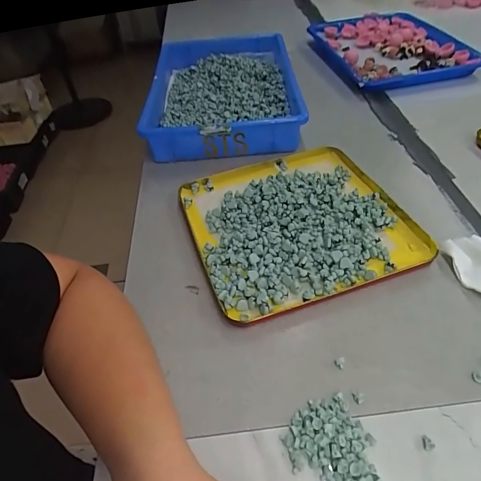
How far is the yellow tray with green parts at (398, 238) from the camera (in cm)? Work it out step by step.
Opposite edges: (221, 310), (432, 239)
True size ≈ 27.5 cm
Size in pixels = sqrt((432 - 221)^2 + (310 - 239)^2) = 223 px
Focal length ≈ 380 px
Depth = focal length * true size / size in pixels = 380 * 27.5 / 223 = 46.9 cm
